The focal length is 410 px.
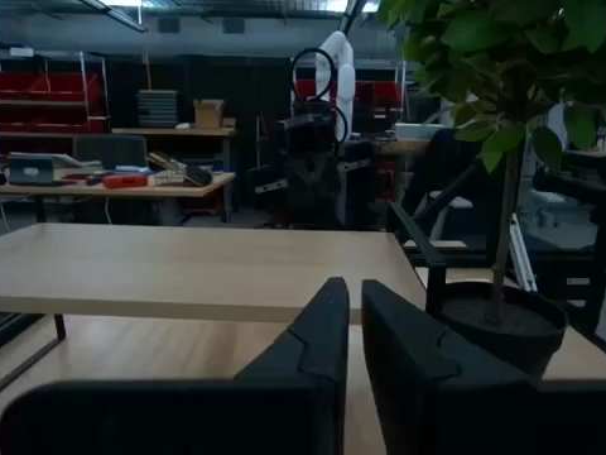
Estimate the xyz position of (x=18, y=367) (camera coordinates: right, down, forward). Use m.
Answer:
(-0.315, 0.154, 0.458)

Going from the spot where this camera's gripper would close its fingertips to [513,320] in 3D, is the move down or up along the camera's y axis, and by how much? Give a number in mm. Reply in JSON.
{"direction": "down", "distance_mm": 73}

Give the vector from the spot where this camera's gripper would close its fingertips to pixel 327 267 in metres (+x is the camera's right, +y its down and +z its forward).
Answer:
(0.007, 0.013, 0.230)

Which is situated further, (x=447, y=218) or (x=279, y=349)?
(x=447, y=218)

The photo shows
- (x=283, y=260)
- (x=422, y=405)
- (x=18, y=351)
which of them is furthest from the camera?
(x=18, y=351)

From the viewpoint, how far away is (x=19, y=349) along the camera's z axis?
1.627 ft

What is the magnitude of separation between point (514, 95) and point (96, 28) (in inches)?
214.15

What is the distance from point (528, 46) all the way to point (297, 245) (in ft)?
0.822

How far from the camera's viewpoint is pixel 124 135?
2.939 m

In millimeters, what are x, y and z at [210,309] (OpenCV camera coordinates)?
(-61, 54, 273)

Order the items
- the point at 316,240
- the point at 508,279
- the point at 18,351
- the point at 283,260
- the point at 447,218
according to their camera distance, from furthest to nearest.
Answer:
the point at 447,218 > the point at 508,279 > the point at 18,351 > the point at 316,240 > the point at 283,260

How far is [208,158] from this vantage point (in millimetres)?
4920

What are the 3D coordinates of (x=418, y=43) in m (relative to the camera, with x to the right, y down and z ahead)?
(0.087, -0.137, 0.303)

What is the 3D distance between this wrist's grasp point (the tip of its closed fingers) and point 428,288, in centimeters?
17.4

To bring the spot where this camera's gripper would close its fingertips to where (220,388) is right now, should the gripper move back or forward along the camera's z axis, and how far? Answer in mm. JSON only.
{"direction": "back", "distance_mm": 75}

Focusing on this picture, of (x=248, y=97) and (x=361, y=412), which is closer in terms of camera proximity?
(x=361, y=412)

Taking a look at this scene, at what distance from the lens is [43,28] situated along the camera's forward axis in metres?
4.613

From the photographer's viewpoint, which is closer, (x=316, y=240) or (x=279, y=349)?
(x=279, y=349)

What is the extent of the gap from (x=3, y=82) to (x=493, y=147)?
5758mm

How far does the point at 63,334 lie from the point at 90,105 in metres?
4.927

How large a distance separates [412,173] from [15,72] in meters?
4.627

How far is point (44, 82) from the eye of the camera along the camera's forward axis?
4.678 meters

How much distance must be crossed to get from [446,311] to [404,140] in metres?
2.273

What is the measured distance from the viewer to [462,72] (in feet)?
1.005

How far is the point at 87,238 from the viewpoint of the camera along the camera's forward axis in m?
0.421

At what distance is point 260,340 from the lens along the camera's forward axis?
0.516 meters

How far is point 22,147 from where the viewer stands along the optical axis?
467.0cm
